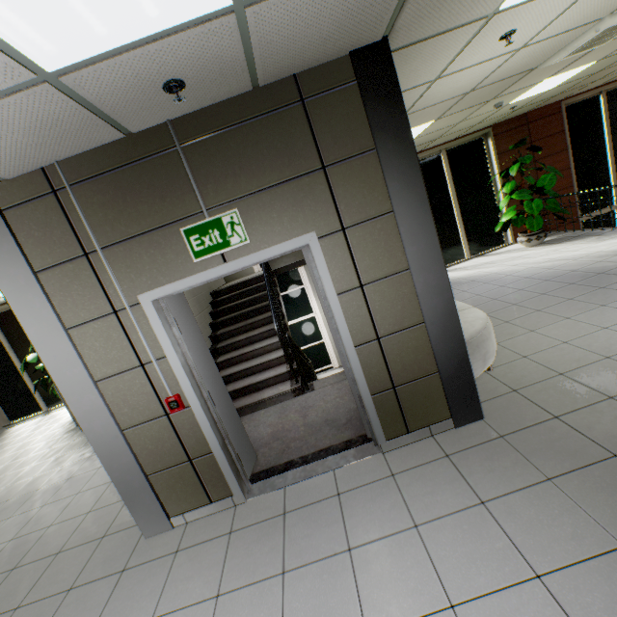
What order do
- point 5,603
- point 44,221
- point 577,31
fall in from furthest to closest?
point 577,31 → point 5,603 → point 44,221

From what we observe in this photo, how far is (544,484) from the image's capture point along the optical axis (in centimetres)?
216

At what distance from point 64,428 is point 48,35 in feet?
27.3

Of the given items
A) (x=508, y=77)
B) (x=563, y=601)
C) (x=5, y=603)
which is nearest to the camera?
(x=563, y=601)

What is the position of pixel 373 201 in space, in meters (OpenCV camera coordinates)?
(0.53, -0.87, 2.51)

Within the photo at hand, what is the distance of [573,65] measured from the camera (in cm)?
502

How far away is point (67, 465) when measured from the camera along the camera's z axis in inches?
203

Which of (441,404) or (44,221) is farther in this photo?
(441,404)

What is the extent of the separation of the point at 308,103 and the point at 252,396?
390cm

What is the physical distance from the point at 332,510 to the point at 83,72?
332 centimetres

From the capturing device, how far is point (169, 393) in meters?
2.71

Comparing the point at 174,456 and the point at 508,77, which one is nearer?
the point at 174,456

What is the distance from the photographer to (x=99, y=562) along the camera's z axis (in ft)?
9.47

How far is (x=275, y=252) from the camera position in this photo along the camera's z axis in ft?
8.28

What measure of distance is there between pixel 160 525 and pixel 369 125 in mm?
4008

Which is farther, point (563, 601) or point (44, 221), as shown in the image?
point (44, 221)

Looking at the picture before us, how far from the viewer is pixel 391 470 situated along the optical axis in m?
2.73

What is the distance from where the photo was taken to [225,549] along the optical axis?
2557 mm

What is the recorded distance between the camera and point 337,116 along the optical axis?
93.1 inches

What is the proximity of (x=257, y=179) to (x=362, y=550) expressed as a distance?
9.27 ft

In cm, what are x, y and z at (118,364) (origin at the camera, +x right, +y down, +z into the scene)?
(-163, 48, 265)

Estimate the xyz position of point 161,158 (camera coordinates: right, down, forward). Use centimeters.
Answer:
(-112, -114, 235)

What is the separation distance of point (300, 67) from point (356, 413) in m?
3.42
